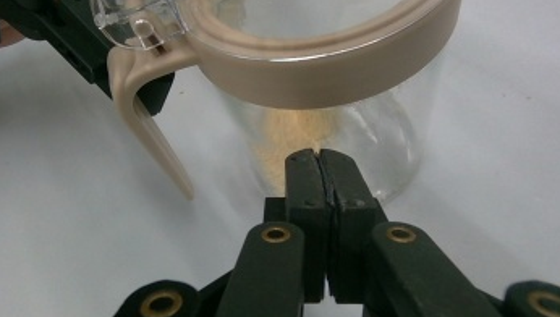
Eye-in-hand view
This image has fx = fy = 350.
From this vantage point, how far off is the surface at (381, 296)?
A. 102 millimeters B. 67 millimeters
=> B. 67 millimeters
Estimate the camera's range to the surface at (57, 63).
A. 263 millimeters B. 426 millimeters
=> A. 263 millimeters
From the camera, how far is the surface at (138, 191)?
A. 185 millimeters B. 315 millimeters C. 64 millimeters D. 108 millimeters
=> A. 185 millimeters
